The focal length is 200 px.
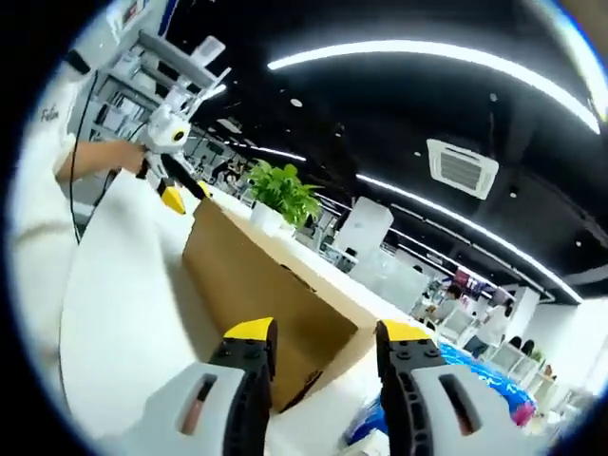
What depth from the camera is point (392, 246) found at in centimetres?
518.5

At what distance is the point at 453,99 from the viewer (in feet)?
4.667

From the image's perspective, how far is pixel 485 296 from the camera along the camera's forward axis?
240.8 centimetres

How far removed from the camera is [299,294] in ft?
0.436

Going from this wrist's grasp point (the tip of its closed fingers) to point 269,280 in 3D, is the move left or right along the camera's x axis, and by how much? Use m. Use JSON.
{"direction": "left", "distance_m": 0.052}

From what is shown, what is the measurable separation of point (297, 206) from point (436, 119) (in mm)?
2202

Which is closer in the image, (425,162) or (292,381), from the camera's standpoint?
(292,381)

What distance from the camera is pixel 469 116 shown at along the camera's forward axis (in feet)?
4.807

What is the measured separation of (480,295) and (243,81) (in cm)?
570.3

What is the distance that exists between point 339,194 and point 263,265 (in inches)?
215.35

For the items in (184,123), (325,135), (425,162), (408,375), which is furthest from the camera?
(325,135)

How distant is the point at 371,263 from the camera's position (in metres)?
1.228

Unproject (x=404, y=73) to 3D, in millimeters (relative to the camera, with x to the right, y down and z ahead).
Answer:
(906, -1707, 1514)

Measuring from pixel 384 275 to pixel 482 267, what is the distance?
5287 millimetres

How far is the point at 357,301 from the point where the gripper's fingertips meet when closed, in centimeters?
59.2

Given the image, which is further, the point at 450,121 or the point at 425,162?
the point at 425,162

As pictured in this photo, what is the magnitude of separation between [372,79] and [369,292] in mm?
2343

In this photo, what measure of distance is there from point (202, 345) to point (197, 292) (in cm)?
9.4

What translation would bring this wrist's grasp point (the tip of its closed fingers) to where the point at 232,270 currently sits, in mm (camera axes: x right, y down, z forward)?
(-101, -16, 59)

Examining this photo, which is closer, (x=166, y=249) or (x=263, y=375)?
(x=263, y=375)

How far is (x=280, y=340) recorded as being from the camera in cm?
13.2

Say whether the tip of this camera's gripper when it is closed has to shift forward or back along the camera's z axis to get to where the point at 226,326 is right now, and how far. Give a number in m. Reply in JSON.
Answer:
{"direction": "forward", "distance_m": 0.048}

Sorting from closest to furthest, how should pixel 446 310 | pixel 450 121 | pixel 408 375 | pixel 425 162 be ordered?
pixel 408 375
pixel 450 121
pixel 446 310
pixel 425 162

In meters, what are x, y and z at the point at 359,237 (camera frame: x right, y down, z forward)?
(1.074, 0.156, 5.417)

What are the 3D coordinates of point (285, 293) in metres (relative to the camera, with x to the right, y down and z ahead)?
(-0.025, 0.045, 0.140)

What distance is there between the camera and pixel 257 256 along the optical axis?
0.167 m

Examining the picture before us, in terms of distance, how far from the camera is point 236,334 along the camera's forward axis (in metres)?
0.082
